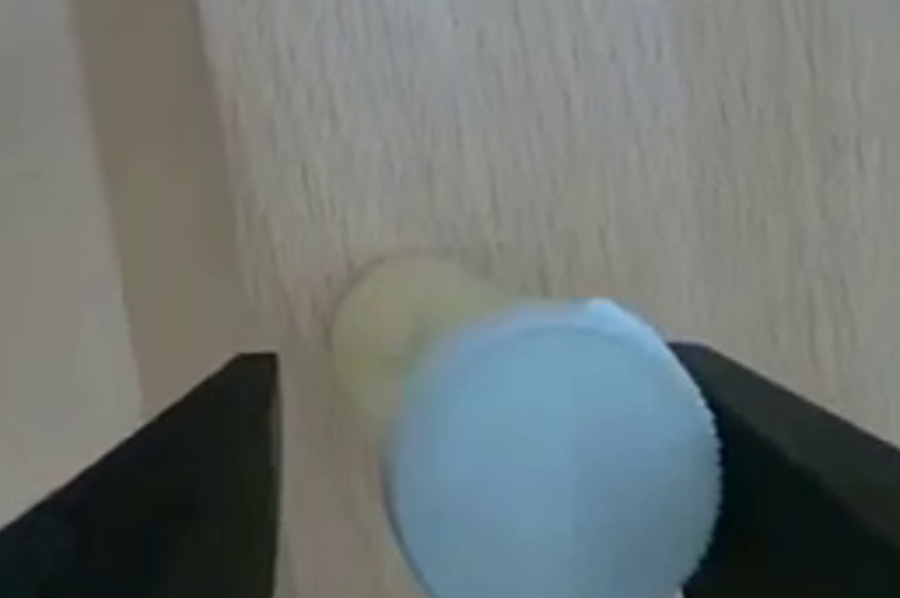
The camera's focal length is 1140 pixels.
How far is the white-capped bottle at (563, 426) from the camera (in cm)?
8.7
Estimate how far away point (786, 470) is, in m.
0.079
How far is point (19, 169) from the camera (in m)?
0.280
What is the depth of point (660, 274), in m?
0.150
